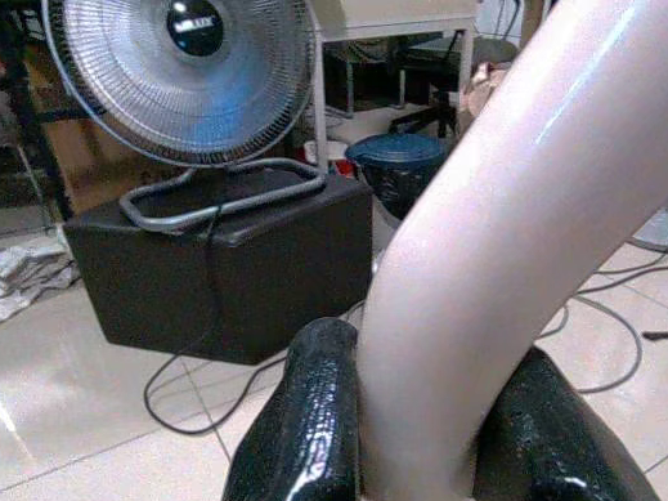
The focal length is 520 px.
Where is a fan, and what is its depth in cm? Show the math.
Location: (180, 66)
Opposite edges: (92, 117), (308, 100)
Apparent size = √((308 - 92)² + (117 - 100)²) = 217 px
True size ≈ 35.4 cm
Distance from the camera = focal length · true size / apparent size = 520 · 35.4 / 217 = 84.8 cm
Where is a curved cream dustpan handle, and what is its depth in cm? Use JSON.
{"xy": [560, 192], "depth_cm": 5.8}
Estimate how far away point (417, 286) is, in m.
0.064
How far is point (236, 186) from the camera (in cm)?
101.8
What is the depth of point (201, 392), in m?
0.962
